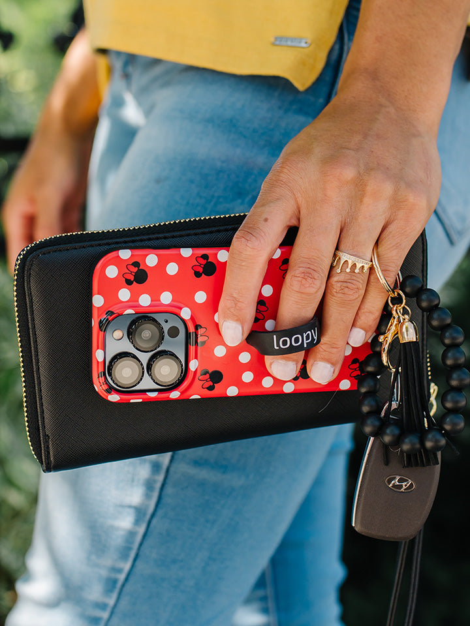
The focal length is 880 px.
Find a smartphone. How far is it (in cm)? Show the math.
Position in the image: (185, 330)
Opposite edges: (93, 308), (360, 371)
Apparent span = √((360 - 93)² + (371 - 308)²) = 274 px
True span ≈ 13.4 cm
Depth = focal length · true span / apparent span = 880 · 13.4 / 274 = 43.0 cm
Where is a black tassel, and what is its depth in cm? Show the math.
Position in the image: (412, 404)
Opposite edges: (402, 322), (419, 465)
Apparent span = √((419 - 402)² + (465 - 322)²) = 144 px
True span ≈ 6.9 cm
Depth = focal length · true span / apparent span = 880 · 6.9 / 144 = 42.2 cm
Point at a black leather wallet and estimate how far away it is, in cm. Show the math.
Position in the image: (141, 423)
Opposite edges: (21, 338), (357, 400)
Apparent span = √((357 - 21)² + (400 - 338)²) = 342 px
True span ≈ 16.9 cm
Depth = focal length · true span / apparent span = 880 · 16.9 / 342 = 43.5 cm
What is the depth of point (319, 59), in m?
0.467
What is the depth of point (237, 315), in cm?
41.4
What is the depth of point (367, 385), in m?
0.430
